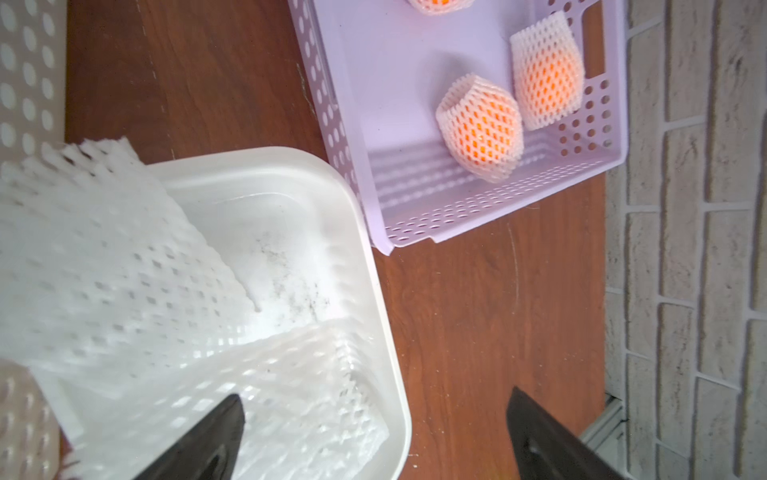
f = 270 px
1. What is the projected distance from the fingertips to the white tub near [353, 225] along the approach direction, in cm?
11 cm
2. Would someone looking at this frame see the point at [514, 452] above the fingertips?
no
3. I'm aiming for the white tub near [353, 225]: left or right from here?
left
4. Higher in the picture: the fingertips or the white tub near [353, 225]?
the white tub near [353, 225]
